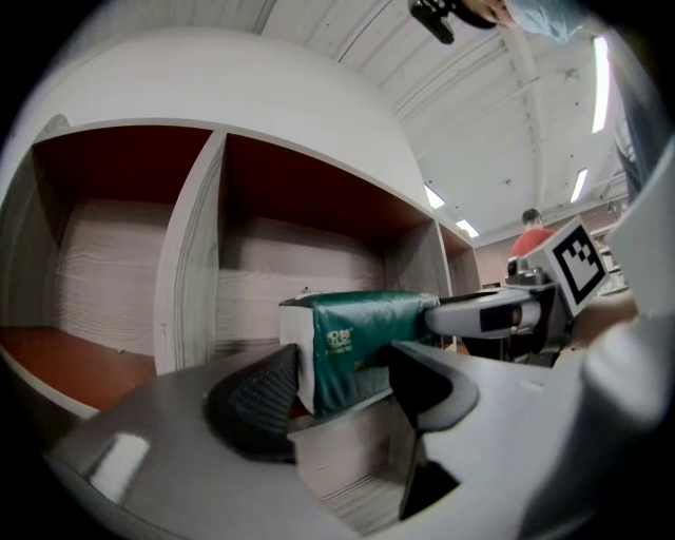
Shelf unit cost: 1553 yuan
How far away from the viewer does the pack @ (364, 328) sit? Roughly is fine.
about 0.09 m
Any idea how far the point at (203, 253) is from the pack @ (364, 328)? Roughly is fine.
about 0.13 m
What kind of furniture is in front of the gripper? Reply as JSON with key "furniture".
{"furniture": "shelving unit"}
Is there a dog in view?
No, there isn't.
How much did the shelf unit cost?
1553 yuan
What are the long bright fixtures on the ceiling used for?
Lighting the room
